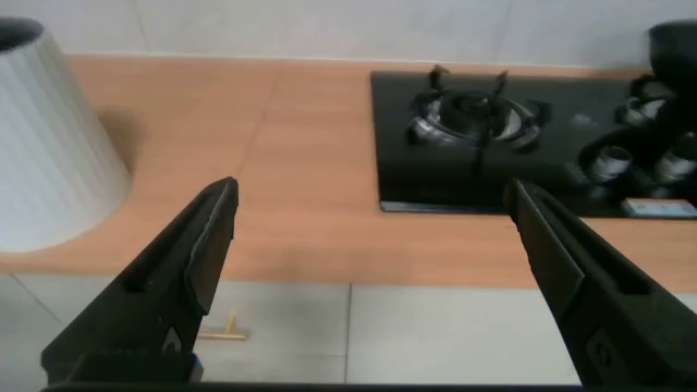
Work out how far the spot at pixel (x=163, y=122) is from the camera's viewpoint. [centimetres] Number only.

55.9

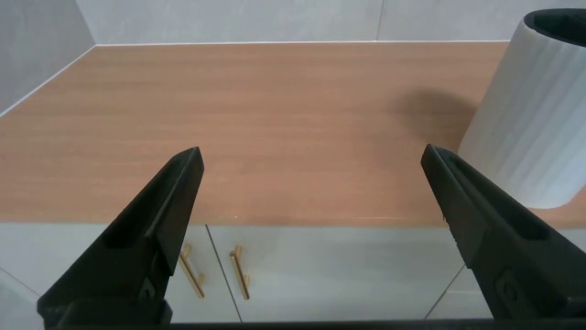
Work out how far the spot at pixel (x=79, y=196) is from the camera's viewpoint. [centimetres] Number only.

39.7

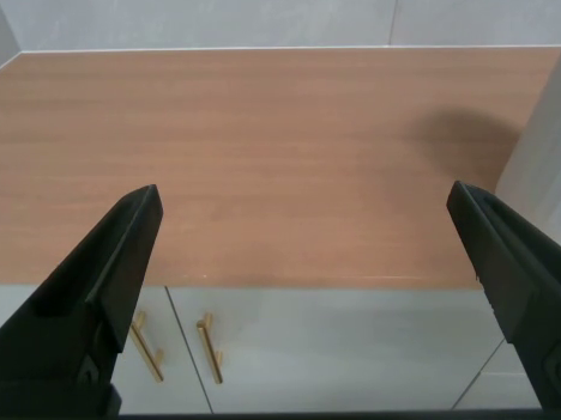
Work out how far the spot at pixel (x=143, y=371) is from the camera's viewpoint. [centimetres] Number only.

55.2

